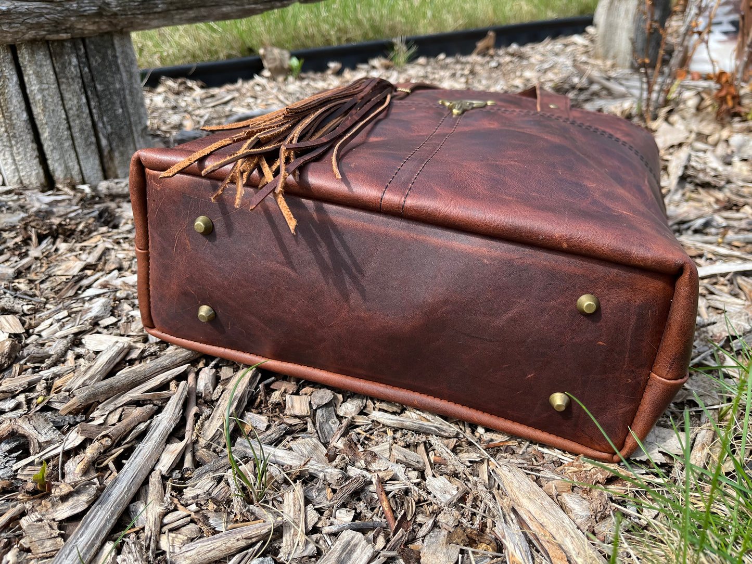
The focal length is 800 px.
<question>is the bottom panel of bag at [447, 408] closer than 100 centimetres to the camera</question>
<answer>yes</answer>
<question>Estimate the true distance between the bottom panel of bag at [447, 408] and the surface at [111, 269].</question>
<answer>approx. 29.3 centimetres</answer>
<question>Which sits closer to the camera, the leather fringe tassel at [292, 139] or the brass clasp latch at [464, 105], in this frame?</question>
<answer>the leather fringe tassel</answer>
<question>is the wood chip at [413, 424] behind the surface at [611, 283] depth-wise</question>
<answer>yes</answer>
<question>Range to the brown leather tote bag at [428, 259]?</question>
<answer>approx. 43.3 centimetres</answer>
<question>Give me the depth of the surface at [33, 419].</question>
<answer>approx. 46.0 centimetres</answer>
